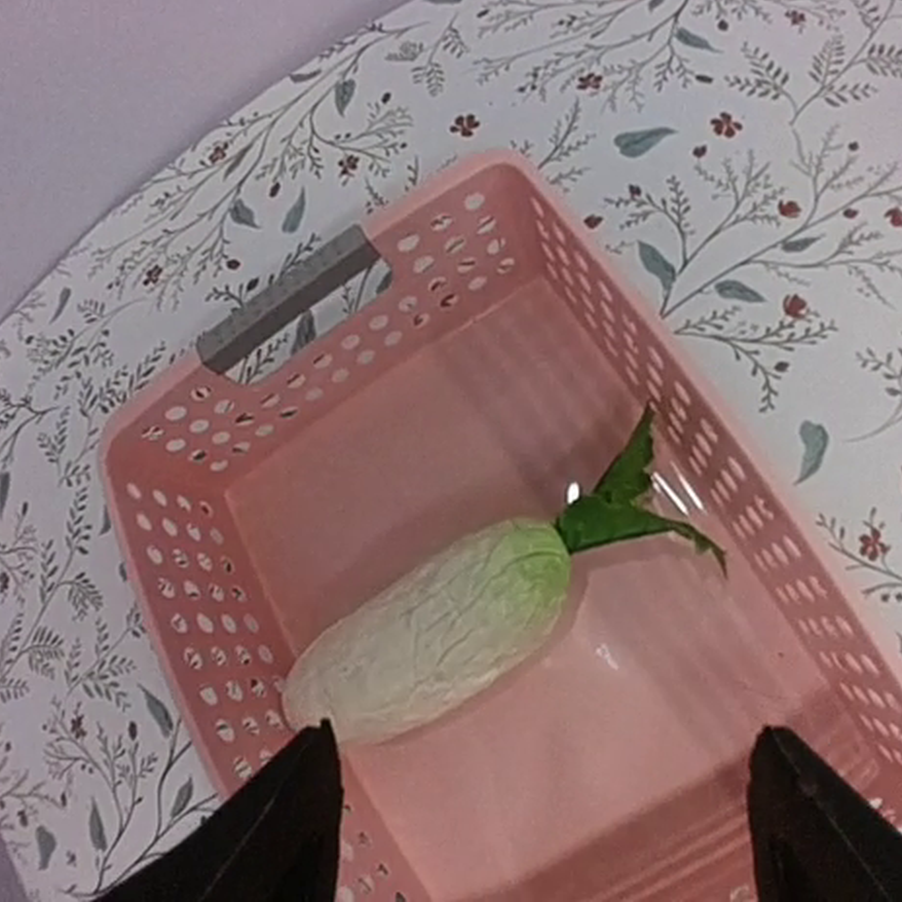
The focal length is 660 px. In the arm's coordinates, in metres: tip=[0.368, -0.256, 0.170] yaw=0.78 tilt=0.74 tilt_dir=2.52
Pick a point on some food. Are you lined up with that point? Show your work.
Food: pixel (472, 610)
Spot straight below the gripper: (610, 673)
Error right in the picture ≈ -0.043 m
Error up in the picture ≈ 0.025 m
Picture right, in the arm's axes = (cos(yaw), sin(yaw)) = (cos(0.78), sin(0.78)) = (0.711, 0.703)
Picture up, in the arm's axes = (-sin(yaw), cos(yaw)) = (-0.703, 0.711)
Move = error right × picture right + error up × picture up = -0.043 × (0.711, 0.703) + 0.025 × (-0.703, 0.711) = (-0.048, -0.012) m
New position = tip + move = (0.368, -0.256) + (-0.048, -0.012) = (0.320, -0.268) m
Distance to move = √((-0.048)² + (-0.012)²) = 0.049 m
Lined up (within 0.02 m)? 0.049 ≥ 0.02, so no
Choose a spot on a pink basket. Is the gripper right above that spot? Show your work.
Pink basket: pixel (484, 386)
Spot straight below the gripper: (610, 673)
Error right in the picture ≈ -0.053 m
Error up in the picture ≈ 0.124 m
Picture right, in the arm's axes = (cos(yaw), sin(yaw)) = (cos(0.78), sin(0.78)) = (0.711, 0.703)
Picture up, in the arm's axes = (-sin(yaw), cos(yaw)) = (-0.703, 0.711)
Move = error right × picture right + error up × picture up = -0.053 × (0.711, 0.703) + 0.124 × (-0.703, 0.711) = (-0.125, 0.051) m
New position = tip + move = (0.368, -0.256) + (-0.125, 0.051) = (0.243, -0.205) m
Distance to move = √((-0.125)² + 0.051²) = 0.135 m
Lined up (within 0.02 m)? 0.135 ≥ 0.02, so no
